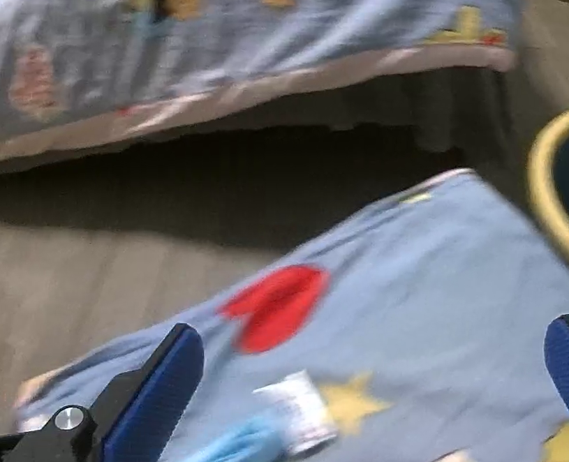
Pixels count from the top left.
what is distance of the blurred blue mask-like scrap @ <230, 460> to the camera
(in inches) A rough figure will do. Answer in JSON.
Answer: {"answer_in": 10}
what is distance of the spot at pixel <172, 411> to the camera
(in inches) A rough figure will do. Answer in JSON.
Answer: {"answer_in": 4}
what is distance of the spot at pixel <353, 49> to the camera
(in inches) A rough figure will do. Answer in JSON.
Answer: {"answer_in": 17}
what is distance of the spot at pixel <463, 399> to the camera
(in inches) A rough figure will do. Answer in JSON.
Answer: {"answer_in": 11}
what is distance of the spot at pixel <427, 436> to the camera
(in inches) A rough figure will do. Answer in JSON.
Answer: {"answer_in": 10}
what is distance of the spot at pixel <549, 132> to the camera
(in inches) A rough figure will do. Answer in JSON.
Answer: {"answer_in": 14}
